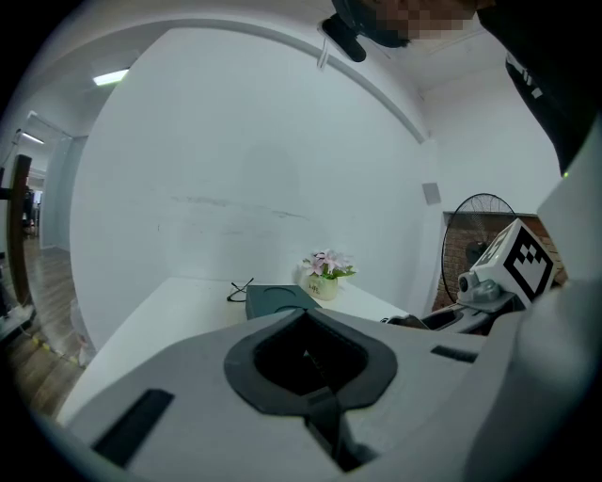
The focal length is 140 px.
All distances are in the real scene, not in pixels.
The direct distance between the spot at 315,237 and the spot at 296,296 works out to 32.9 centimetres.
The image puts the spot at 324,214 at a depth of 63.2 centimetres.
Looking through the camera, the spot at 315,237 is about 62.4 centimetres away.
